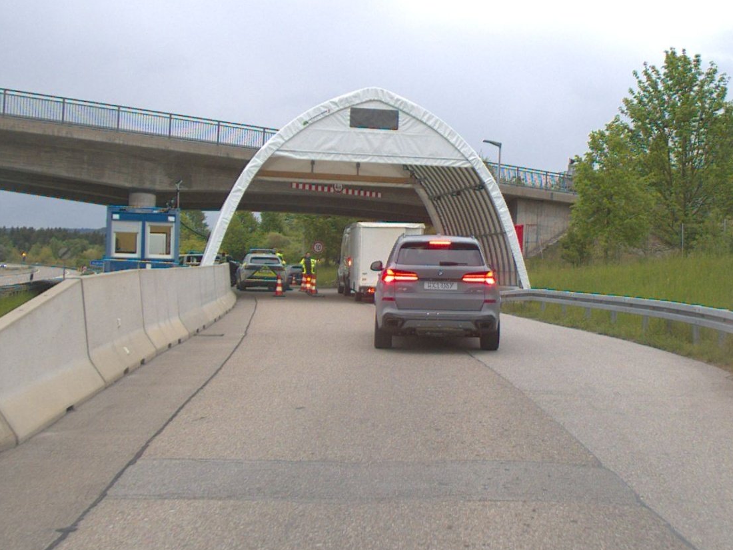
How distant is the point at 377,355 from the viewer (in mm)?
16164

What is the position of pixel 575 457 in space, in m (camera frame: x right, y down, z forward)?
(1.62, 1.35, 8.28)

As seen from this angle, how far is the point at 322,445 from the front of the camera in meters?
8.61

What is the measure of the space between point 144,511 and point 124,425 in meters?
3.14

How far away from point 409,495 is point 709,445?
3.23m

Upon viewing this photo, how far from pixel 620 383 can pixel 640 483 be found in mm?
5448

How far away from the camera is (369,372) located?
13.7 meters

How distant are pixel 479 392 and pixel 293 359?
4472 millimetres

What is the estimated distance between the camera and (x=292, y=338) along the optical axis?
64.1ft

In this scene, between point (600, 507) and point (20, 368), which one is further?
point (20, 368)

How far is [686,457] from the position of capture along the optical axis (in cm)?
822

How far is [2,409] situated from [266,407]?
280 centimetres

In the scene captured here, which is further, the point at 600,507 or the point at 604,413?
the point at 604,413

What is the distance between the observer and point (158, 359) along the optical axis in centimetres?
1530

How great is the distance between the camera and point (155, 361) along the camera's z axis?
14953 mm

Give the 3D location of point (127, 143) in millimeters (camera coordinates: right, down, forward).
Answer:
(-10789, -5667, 49627)

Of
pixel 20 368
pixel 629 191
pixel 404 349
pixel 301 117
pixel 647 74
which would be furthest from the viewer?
pixel 647 74

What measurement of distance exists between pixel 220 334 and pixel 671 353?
27.5 feet

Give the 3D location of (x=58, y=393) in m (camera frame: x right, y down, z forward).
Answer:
(-2.78, 1.02, 10.00)

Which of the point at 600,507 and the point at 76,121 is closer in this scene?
the point at 600,507

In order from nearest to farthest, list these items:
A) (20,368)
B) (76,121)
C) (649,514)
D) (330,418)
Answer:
1. (649,514)
2. (20,368)
3. (330,418)
4. (76,121)

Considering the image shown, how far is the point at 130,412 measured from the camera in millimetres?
10306

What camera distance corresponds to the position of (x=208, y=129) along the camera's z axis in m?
52.2
